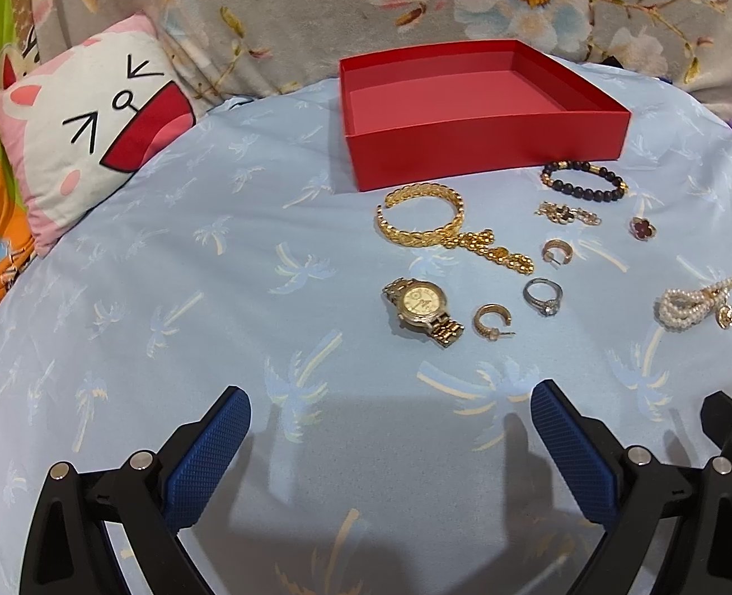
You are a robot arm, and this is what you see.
Could you work out the distance between pixel (x=300, y=45) and pixel (x=205, y=188), in m? Number only.
0.327
I need the actual distance from pixel (x=245, y=178) to pixel (x=143, y=92), not the on-screen one. (Unit: m) Number only.
0.314
what is distance of pixel (x=407, y=430) to the camera
(Unit: m) Number only.
0.128
Estimate the camera's range to pixel (x=286, y=21). (Unit: m) Number only.
0.407
What's the camera's distance to pixel (x=300, y=45), in m? Number only.
0.446
